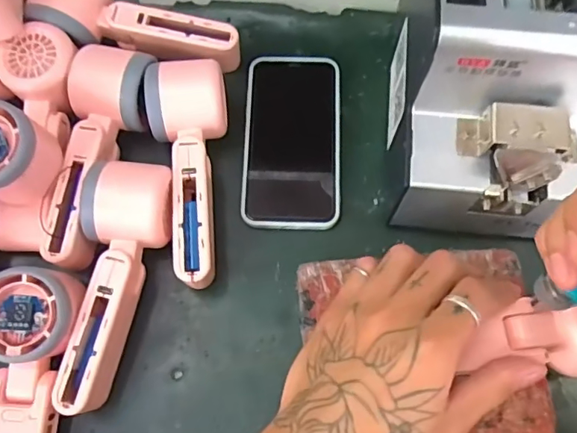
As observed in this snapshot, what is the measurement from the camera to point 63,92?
383mm

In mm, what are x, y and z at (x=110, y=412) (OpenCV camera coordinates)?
(-121, 133, 349)

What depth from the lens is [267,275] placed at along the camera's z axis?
38.0 centimetres

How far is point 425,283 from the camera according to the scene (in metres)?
0.278

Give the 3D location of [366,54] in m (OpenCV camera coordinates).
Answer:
(0.066, -0.136, 0.434)

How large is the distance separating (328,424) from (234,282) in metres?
0.142

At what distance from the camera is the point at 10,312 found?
32.0cm

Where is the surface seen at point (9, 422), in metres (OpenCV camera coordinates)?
(-0.172, 0.127, 0.317)

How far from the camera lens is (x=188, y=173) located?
1.178 feet

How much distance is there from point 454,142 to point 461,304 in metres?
0.109

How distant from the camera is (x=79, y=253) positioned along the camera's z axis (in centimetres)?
35.5

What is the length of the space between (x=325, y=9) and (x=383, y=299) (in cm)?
27.8

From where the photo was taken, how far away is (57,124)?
14.91 inches

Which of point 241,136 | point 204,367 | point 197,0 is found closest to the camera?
point 204,367

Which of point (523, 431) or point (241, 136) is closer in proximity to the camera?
point (523, 431)

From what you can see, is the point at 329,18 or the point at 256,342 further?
the point at 329,18

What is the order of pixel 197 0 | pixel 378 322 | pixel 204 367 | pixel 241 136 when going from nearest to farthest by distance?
pixel 378 322 < pixel 204 367 < pixel 241 136 < pixel 197 0

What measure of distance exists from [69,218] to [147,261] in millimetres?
60

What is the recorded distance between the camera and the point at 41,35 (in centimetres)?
37.9

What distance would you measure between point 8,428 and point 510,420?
0.305 meters

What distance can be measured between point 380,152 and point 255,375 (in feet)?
0.640

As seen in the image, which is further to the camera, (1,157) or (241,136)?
(241,136)

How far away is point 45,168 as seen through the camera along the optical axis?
35.9 cm
